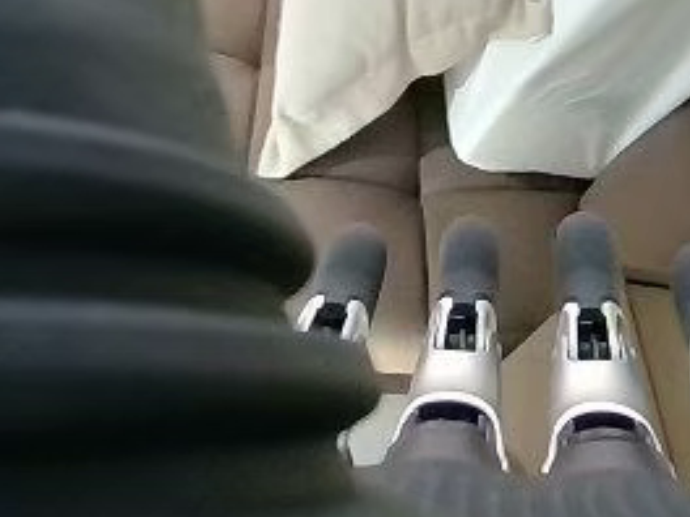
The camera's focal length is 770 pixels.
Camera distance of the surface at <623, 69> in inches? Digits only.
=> 30.6
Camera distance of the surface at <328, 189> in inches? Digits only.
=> 36.6
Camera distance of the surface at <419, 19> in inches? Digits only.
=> 34.0
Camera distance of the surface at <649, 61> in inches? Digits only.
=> 30.2
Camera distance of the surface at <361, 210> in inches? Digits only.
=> 36.5
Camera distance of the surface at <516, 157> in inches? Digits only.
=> 36.6
